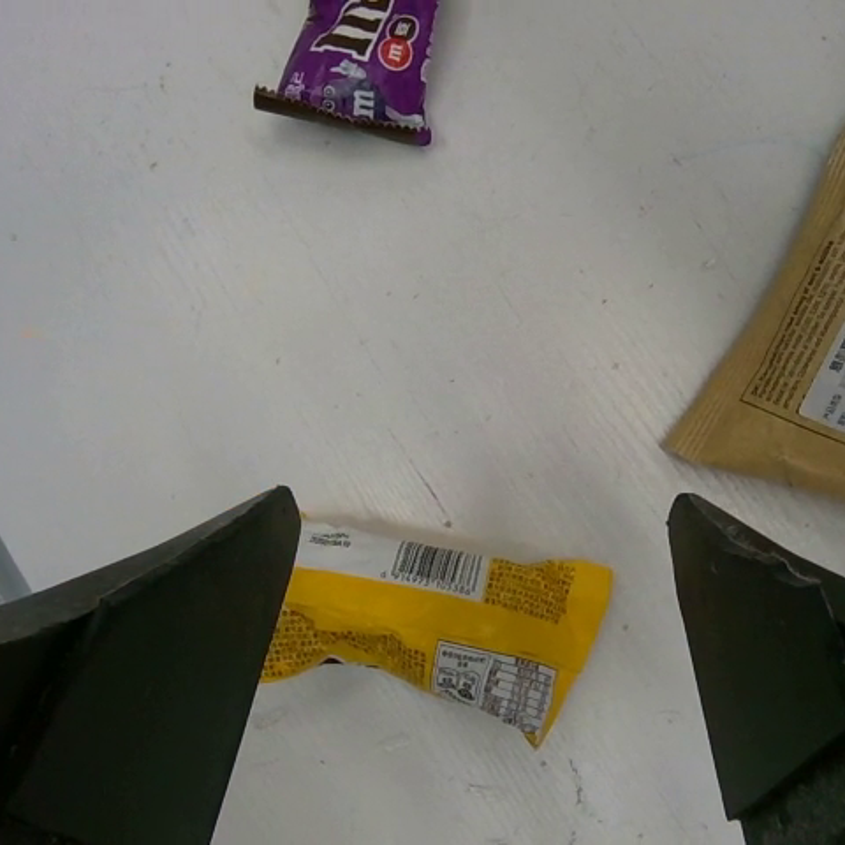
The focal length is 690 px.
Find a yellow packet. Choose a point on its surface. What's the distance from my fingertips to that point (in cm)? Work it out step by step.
Where the fingertips would meet: pixel (481, 509), depth ≈ 14.9 cm
Yellow packet: pixel (432, 617), depth ≈ 21.9 cm
Ahead = object depth − fingertip depth = 21.9 − 14.9 = 7.0 cm
Right of the fingertips ≈ -1.9 cm
Down from the fingertips ≈ 4.2 cm
Distance = √(ahead² + right² + down²) = √(7.0² + (-1.9)² + 4.2²) = 8.4 cm
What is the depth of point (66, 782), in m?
0.07
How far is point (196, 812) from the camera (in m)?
0.10
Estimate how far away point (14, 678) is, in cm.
6.6
